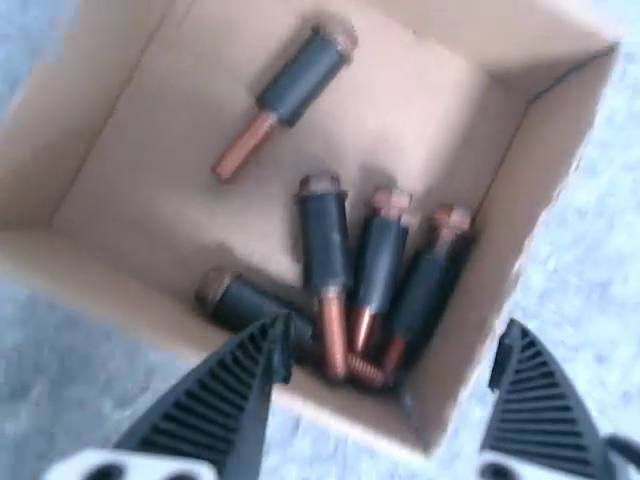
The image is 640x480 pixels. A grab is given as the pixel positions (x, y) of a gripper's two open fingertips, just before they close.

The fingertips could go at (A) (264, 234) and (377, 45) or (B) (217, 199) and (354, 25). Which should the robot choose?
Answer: B

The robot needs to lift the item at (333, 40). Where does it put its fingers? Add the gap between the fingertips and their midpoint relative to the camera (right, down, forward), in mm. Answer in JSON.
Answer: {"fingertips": [[243, 74], [321, 142]], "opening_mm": 41, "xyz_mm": [-19, -53, 181]}

